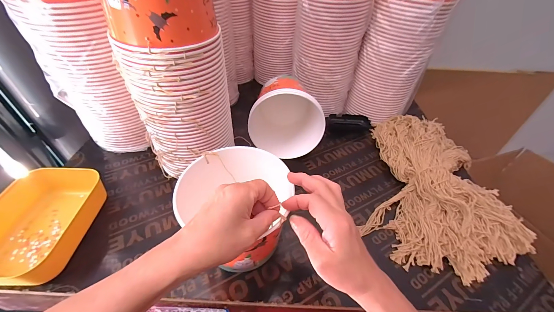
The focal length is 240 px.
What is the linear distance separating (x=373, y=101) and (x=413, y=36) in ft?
0.565

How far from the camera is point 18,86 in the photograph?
3.576ft

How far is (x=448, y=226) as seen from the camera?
408 millimetres

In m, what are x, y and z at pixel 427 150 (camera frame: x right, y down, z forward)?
(0.325, -0.012, 0.510)

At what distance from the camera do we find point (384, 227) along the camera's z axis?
440mm

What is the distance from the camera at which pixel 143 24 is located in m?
0.298

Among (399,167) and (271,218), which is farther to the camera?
(399,167)

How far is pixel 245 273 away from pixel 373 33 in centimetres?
57.1

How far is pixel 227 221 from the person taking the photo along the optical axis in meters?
0.222

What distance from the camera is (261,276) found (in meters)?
0.372

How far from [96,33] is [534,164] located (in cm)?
129.4

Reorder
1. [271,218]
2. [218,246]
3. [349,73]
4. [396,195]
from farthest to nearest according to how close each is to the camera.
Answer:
[349,73] → [396,195] → [271,218] → [218,246]

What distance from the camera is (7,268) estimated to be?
14.43 inches

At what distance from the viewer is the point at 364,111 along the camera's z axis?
66.2 centimetres

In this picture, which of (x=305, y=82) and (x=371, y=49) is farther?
(x=305, y=82)

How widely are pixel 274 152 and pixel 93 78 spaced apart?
0.391 metres

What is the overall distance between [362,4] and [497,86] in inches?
40.40

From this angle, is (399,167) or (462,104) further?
(462,104)

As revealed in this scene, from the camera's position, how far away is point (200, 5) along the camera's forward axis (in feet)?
1.051

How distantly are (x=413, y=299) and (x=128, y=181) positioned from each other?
0.565 metres

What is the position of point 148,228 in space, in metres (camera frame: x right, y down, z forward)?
(-0.229, 0.129, 0.418)

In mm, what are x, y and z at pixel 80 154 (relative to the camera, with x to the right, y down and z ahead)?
(-457, -3, 549)

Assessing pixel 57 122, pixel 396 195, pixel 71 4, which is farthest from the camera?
pixel 57 122
